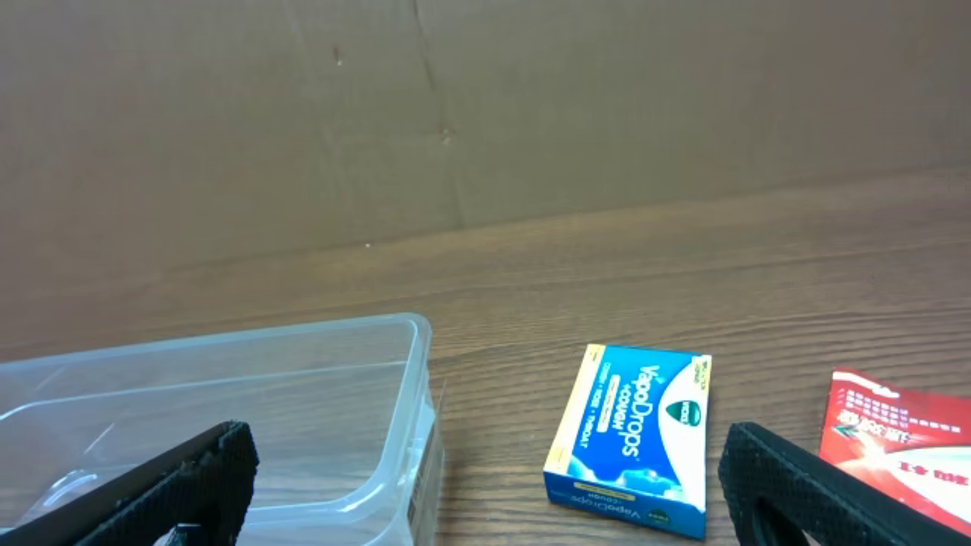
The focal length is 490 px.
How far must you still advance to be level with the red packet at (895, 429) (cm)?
approximately 12.0 centimetres

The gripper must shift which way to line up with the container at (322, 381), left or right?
left

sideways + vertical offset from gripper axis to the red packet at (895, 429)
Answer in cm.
20.8 centimetres right, then 10.4 centimetres down

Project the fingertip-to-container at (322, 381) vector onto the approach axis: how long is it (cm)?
approximately 19.1 centimetres

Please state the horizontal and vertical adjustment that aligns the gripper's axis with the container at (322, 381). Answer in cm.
10.6 centimetres left, then 12.9 centimetres down

